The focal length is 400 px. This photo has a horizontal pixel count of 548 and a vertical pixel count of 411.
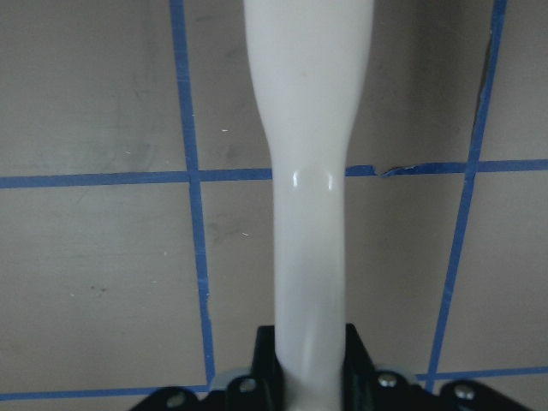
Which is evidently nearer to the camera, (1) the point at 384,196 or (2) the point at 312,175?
(2) the point at 312,175

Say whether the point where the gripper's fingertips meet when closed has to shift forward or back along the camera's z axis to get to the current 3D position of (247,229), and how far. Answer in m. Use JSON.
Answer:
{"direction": "forward", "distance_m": 0.191}

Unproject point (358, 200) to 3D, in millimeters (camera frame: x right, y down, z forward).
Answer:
(72, -5, 345)

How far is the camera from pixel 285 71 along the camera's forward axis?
11.7cm

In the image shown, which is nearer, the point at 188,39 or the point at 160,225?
the point at 188,39

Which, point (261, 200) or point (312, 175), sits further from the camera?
point (261, 200)

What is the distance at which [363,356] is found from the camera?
5.12 inches

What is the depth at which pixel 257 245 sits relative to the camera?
35.8 centimetres

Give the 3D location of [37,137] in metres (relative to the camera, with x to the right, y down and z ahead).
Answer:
(-0.187, -0.055, 0.312)

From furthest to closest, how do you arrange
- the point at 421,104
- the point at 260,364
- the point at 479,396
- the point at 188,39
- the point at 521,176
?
1. the point at 521,176
2. the point at 421,104
3. the point at 188,39
4. the point at 260,364
5. the point at 479,396

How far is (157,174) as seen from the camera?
32.8 centimetres

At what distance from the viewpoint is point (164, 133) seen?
31.5 centimetres

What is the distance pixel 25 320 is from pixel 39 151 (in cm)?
17.3

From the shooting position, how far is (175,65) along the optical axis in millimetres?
296

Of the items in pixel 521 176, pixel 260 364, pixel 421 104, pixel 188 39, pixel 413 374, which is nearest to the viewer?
pixel 260 364

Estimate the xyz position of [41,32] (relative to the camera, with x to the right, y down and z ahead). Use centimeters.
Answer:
(-16.7, -12.5, 28.3)

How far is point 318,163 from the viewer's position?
0.401 ft

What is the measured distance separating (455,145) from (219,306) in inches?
10.04

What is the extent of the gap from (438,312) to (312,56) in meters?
0.354

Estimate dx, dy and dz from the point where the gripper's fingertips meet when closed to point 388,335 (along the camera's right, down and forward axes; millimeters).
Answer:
(103, 73, 245)

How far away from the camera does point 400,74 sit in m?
0.305

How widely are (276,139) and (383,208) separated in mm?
244

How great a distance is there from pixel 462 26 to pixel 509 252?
21.0 cm

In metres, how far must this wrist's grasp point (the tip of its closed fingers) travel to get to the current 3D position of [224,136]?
0.202

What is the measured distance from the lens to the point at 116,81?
29.8 centimetres

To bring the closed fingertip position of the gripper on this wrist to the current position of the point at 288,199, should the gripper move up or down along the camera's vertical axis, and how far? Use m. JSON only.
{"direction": "up", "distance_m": 0.060}

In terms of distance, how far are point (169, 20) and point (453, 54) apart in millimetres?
211
